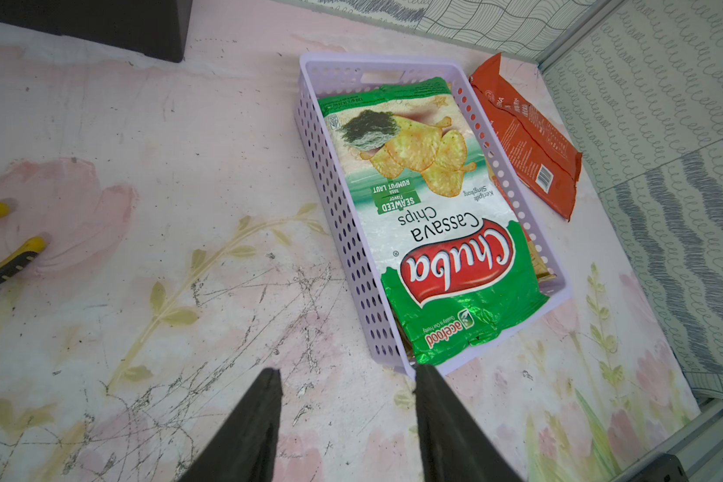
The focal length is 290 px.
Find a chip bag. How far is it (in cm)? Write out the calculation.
Pixel: (445, 235)
Endpoints: (381, 87), (486, 341)
Span in the image = √((486 - 381)² + (341 - 87)²) = 275 px
Actual span ≈ 28.6 cm
Depth = focal length · actual span / span in the image = 290 · 28.6 / 275 = 30.2 cm
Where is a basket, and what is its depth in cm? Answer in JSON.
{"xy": [334, 74], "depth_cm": 36.9}
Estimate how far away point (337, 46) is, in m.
0.480
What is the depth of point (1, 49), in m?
0.298
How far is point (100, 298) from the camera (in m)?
0.256
